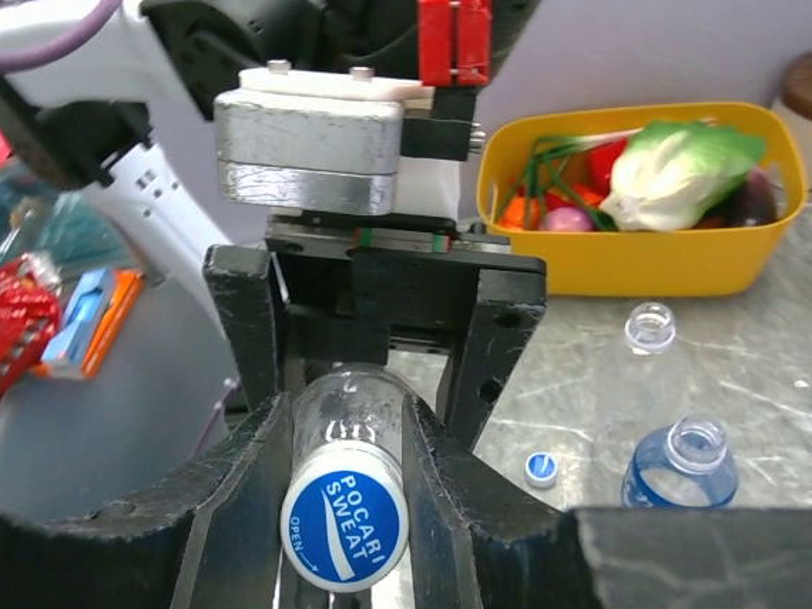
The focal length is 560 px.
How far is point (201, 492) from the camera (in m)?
0.08
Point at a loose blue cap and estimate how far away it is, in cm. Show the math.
Position in the image: (540, 467)
Edges: (541, 452), (541, 488)
Span in pixels = 488 - 452 = 36 px
Real span ≈ 3.3 cm
Depth = focal length * real span / span in pixels = 560 * 3.3 / 36 = 51.3 cm
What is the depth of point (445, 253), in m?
0.18
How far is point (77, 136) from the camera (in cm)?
40.8
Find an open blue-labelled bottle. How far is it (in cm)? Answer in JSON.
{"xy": [677, 462], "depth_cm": 33.7}
